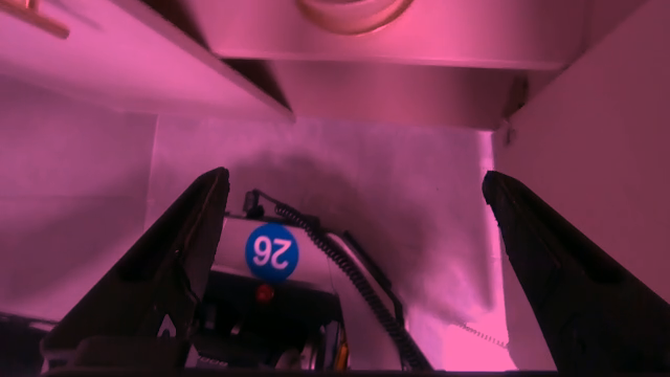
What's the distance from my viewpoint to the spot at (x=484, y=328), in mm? 761
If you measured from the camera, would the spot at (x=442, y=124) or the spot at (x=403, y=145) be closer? spot at (x=442, y=124)
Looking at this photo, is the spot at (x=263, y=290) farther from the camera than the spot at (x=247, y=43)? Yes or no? Yes.
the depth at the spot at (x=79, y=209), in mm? 737
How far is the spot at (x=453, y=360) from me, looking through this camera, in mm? 782
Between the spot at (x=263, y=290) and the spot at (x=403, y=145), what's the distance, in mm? 440
